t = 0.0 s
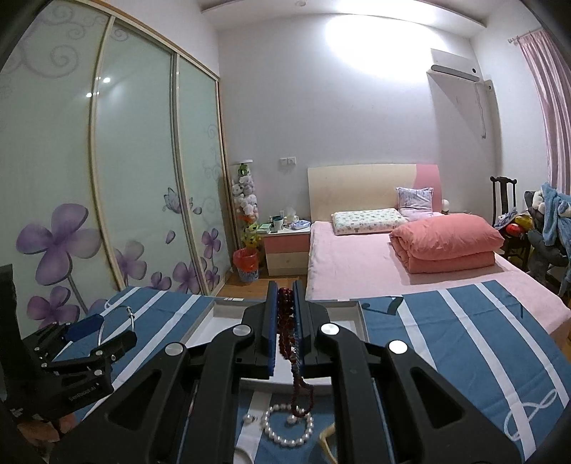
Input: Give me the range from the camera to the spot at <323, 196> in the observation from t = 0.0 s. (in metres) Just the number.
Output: 2.22
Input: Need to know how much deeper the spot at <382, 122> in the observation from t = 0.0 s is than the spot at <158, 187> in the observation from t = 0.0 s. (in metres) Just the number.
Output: 0.65
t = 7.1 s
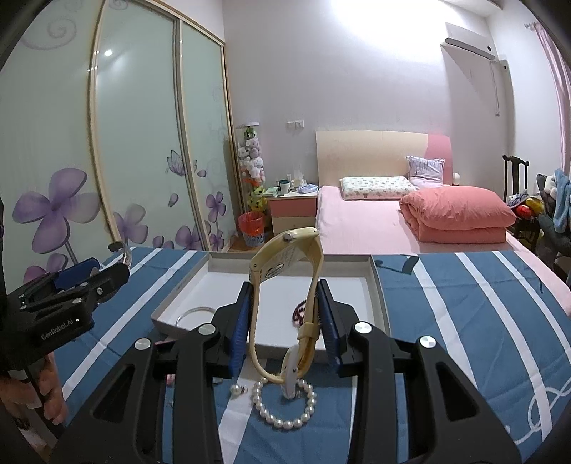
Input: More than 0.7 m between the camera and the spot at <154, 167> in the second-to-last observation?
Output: yes
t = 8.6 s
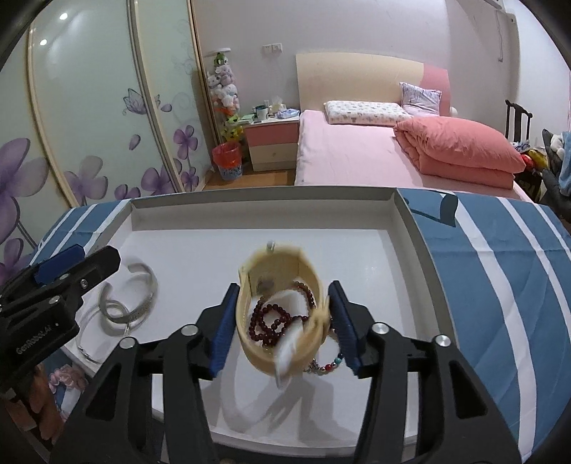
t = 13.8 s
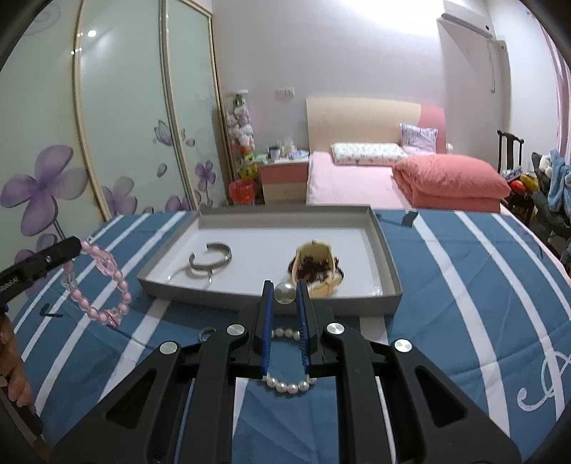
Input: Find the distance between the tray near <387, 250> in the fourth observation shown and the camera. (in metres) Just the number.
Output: 0.26
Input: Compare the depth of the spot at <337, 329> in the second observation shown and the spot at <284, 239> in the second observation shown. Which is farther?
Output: spot at <284, 239> in the second observation shown
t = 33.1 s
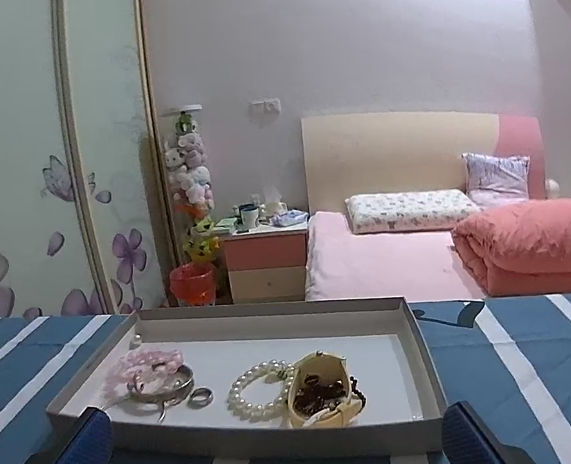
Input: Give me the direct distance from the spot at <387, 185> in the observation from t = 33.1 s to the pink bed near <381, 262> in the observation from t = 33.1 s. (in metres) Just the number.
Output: 0.84
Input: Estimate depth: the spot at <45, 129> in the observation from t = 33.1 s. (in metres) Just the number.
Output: 1.35
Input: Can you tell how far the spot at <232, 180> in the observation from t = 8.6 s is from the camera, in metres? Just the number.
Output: 1.89
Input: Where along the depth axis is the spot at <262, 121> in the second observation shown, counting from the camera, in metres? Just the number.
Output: 2.11
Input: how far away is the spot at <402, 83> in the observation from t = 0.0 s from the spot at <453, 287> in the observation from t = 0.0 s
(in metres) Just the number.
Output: 2.43
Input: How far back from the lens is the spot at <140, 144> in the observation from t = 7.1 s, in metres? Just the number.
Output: 1.04
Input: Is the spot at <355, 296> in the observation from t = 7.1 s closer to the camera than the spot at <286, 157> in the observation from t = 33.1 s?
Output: yes
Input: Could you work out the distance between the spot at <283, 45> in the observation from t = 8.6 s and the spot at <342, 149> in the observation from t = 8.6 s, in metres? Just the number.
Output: 1.29
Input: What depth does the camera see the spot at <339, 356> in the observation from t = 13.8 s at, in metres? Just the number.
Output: 0.07
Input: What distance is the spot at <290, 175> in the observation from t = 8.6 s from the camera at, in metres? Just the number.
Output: 1.83
